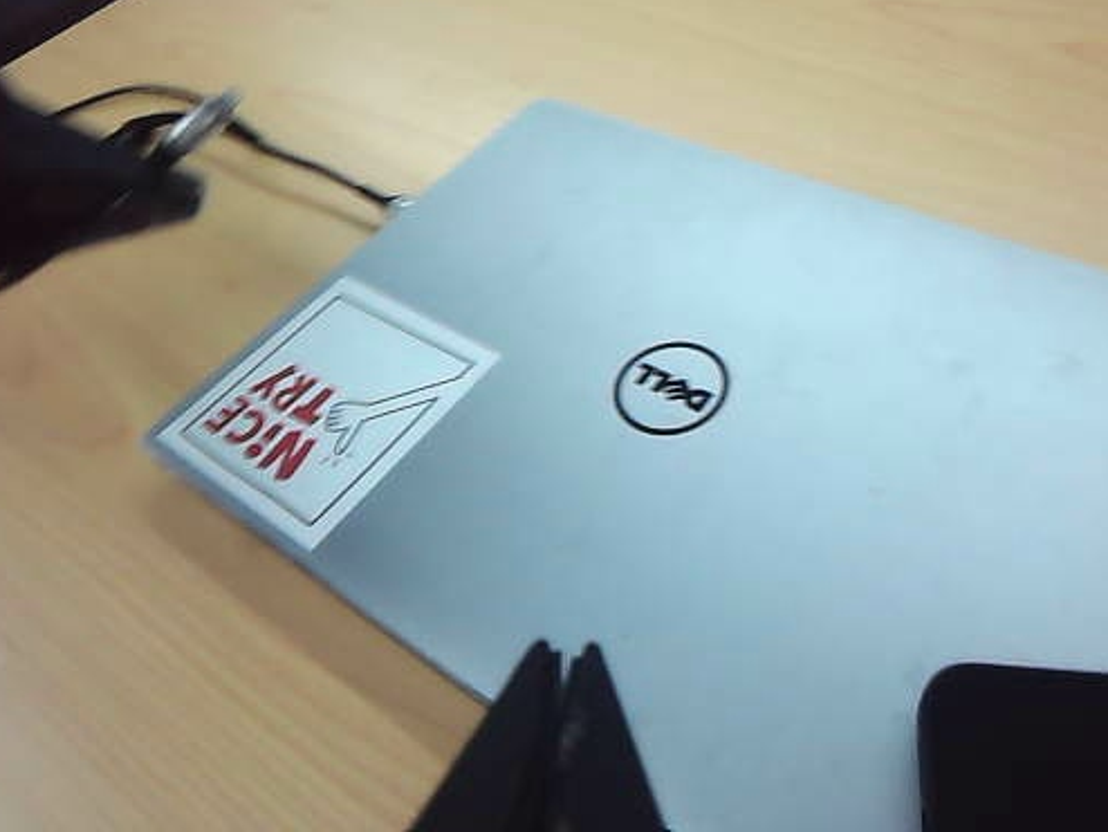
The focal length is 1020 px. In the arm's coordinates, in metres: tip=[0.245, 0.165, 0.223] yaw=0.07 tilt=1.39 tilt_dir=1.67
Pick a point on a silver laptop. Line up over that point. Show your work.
Silver laptop: at (795, 440)
Spot straight below the gripper: below the picture
Offset right in the picture ≈ 0.027 m
Offset up in the picture ≈ 0.164 m
Picture right, in the arm's axes = (cos(yaw), sin(yaw)) = (cos(0.07), sin(0.07)) = (0.998, 0.070)
Picture up, in the arm's axes = (-sin(yaw), cos(yaw)) = (-0.070, 0.998)
Move = offset right × picture right + offset up × picture up = 0.027 × (0.998, 0.070) + 0.164 × (-0.070, 0.998) = (0.015, 0.166) m
New position = tip + move = (0.245, 0.165) + (0.015, 0.166) = (0.260, 0.331) m
Length of the move = √(0.015² + 0.166²) = 0.167 m
Lined up to begin with (within 0.02 m)? 0.167 ≥ 0.02, so no
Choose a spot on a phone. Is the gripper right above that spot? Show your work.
Phone: at (1023, 747)
Spot straight below the gripper: below the picture
Offset right in the picture ≈ 0.072 m
Offset up in the picture ≈ 0.061 m
Picture right, in the arm's axes = (cos(yaw), sin(yaw)) = (cos(0.07), sin(0.07)) = (0.998, 0.070)
Picture up, in the arm's axes = (-sin(yaw), cos(yaw)) = (-0.070, 0.998)
Move = offset right × picture right + offset up × picture up = 0.072 × (0.998, 0.070) + 0.061 × (-0.070, 0.998) = (0.068, 0.066) m
New position = tip + move = (0.245, 0.165) + (0.068, 0.066) = (0.313, 0.231) m
Length of the move = √(0.068² + 0.066²) = 0.095 m
Lined up (within 0.02 m)? 0.095 ≥ 0.02, so no
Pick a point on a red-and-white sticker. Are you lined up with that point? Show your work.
Red-and-white sticker: at (342, 393)
Spot straight below the gripper: below the picture
Offset right in the picture ≈ -0.134 m
Offset up in the picture ≈ 0.199 m
Picture right, in the arm's axes = (cos(yaw), sin(yaw)) = (cos(0.07), sin(0.07)) = (0.998, 0.070)
Picture up, in the arm's axes = (-sin(yaw), cos(yaw)) = (-0.070, 0.998)
Move = offset right × picture right + offset up × picture up = -0.134 × (0.998, 0.070) + 0.199 × (-0.070, 0.998) = (-0.148, 0.189) m
New position = tip + move = (0.245, 0.165) + (-0.148, 0.189) = (0.097, 0.354) m
Length of the move = √((-0.148)² + 0.189²) = 0.240 m
Lined up (within 0.02 m)? 0.240 ≥ 0.02, so no
